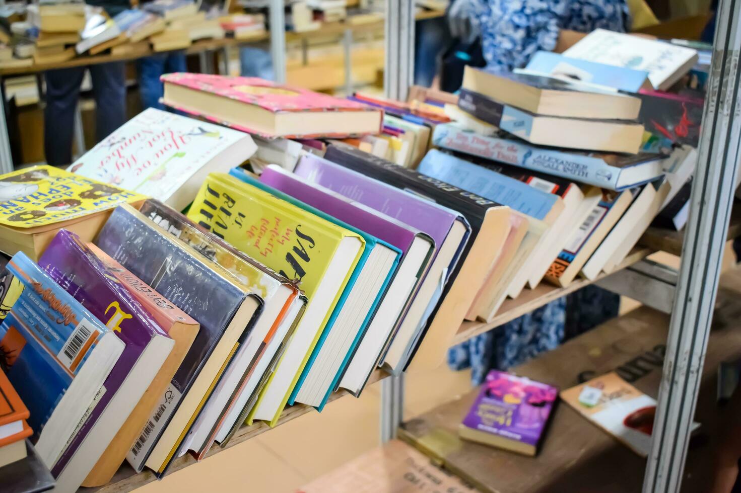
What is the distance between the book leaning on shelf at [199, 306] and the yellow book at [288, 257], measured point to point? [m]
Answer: 0.119 meters
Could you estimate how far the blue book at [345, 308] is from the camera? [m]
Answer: 1.031 meters
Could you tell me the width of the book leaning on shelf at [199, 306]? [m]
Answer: 0.147 meters
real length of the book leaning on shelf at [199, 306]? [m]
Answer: 0.215 meters
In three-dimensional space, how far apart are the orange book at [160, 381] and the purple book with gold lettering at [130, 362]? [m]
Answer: 0.039 meters
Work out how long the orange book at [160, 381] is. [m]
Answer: 0.171 meters
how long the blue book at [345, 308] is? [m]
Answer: 0.214 meters
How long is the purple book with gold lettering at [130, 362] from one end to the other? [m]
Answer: 0.215 meters
